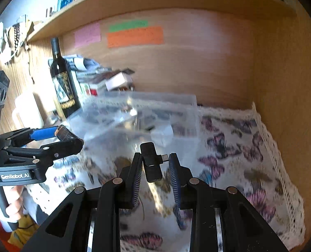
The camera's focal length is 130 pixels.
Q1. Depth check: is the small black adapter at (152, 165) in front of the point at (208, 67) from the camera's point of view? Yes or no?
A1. Yes

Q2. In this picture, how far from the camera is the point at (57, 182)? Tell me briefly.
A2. I'd estimate 17.4 centimeters.

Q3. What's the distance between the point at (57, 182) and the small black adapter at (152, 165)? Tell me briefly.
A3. My estimate is 21.0 centimeters.

